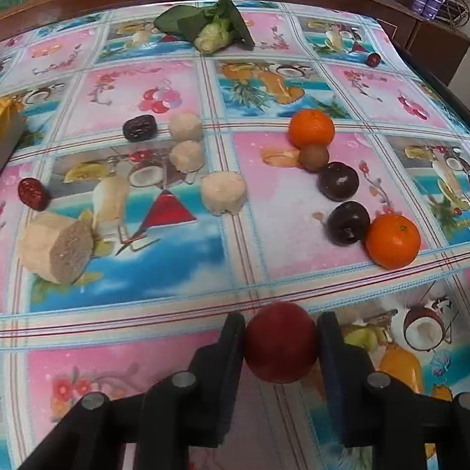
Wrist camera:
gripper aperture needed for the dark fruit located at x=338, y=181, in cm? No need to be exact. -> I'd estimate 3 cm.
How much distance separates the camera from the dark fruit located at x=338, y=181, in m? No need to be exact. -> That's 0.20 m.
